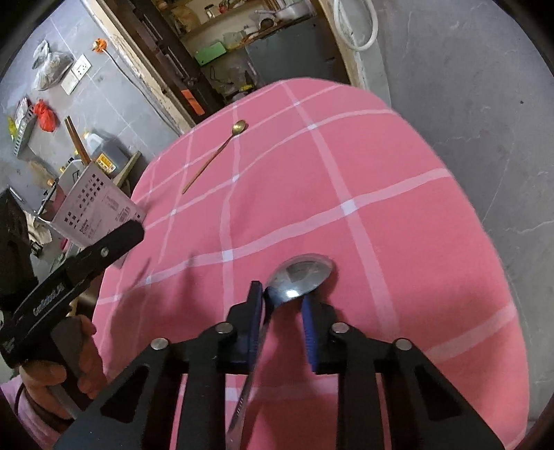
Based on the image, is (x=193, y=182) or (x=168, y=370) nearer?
(x=168, y=370)

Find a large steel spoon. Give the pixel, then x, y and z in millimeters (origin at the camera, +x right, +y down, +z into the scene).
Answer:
[297,277], at (10, 23, 109)

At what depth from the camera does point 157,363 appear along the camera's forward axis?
0.177 feet

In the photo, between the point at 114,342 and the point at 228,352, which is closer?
the point at 228,352

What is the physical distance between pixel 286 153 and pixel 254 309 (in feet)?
0.51

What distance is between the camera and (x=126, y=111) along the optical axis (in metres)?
0.57

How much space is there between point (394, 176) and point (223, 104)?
1716 mm

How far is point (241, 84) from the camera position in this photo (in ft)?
5.22

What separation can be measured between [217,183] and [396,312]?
229 millimetres

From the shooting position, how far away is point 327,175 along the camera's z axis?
0.16m

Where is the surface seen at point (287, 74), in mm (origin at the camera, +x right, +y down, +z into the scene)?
(49, -825, 887)

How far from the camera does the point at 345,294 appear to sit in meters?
0.11

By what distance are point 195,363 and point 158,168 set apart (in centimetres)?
42.4

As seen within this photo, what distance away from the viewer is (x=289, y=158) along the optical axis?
0.630 feet

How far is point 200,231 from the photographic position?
0.668 feet

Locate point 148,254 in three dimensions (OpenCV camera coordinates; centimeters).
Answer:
(-16.7, 2.7, 23.6)

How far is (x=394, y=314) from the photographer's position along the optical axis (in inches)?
3.65

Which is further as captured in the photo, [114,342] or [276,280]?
[114,342]
